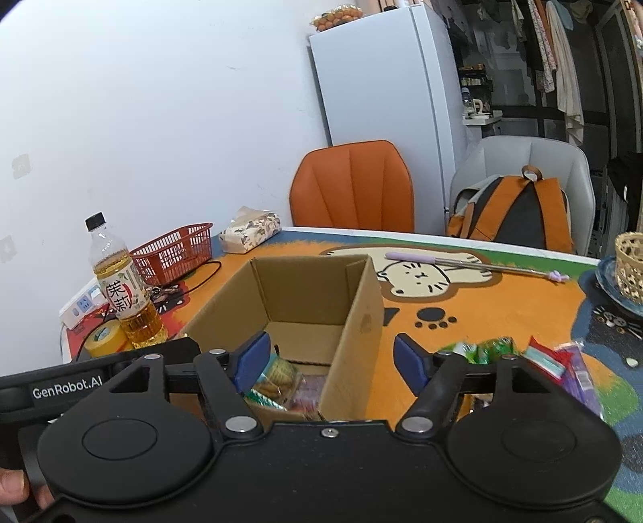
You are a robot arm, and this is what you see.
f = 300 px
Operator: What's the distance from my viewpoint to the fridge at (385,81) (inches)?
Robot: 39.3 in.
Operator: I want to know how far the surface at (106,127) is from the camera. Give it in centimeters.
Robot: 58.1 cm.
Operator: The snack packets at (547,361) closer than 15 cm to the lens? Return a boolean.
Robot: False
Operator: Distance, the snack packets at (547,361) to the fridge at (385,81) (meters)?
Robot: 1.125 m.
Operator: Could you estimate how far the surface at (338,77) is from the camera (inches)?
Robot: 42.8 in.
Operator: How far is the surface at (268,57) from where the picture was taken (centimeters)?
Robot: 95.5 cm.
